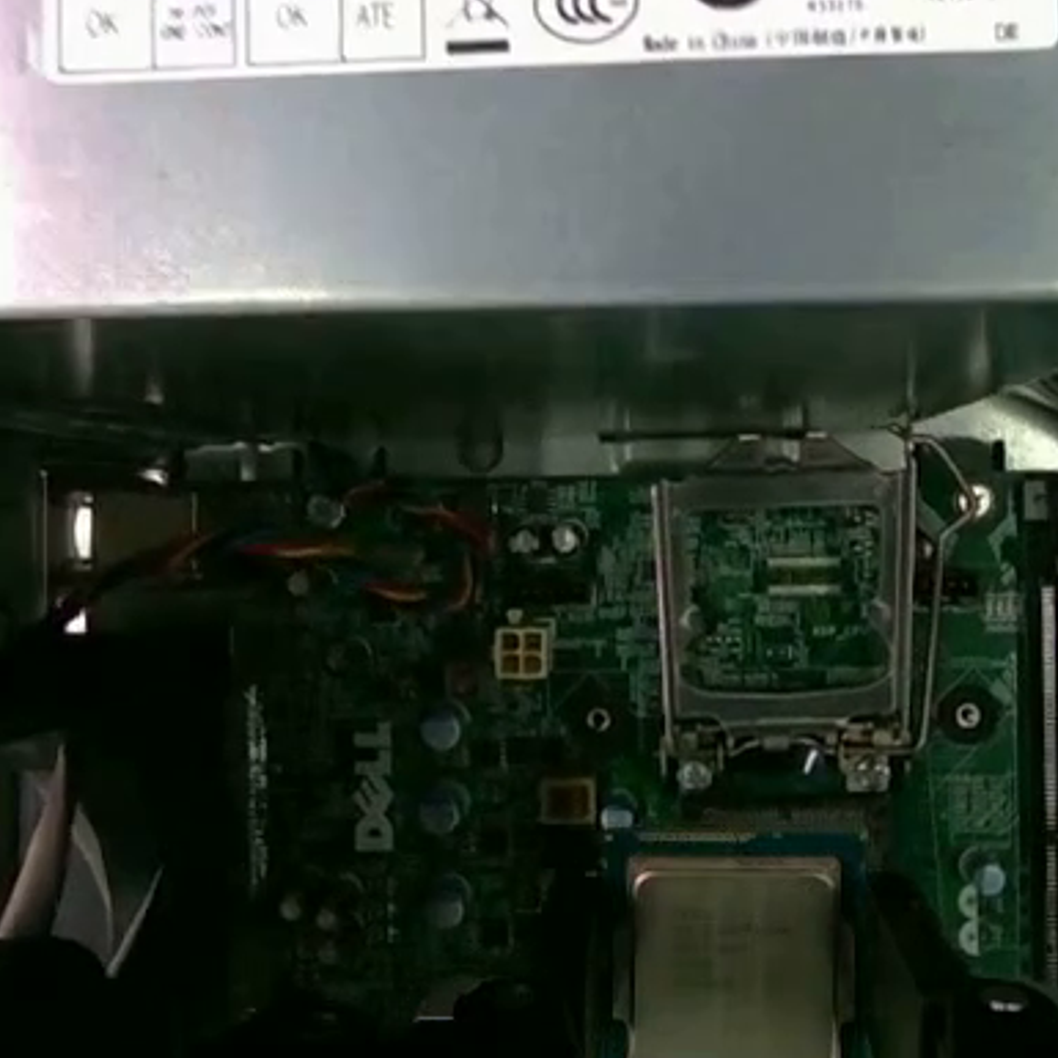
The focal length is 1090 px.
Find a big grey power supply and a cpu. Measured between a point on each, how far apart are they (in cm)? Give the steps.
Big grey power supply: pixel (539, 119), depth ≈ 8.2 cm
Cpu: pixel (735, 971), depth ≈ 15.0 cm
Gap across the image ≈ 9.7 cm
Depth gap = 15.0 - 8.2 = 6.8 cm
Total distance = √(gap across the image² + depth gap²) = √(9.7² + 6.8²) = 11.8 cm
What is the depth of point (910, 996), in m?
0.118
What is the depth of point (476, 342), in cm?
9.9
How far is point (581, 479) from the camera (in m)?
0.224
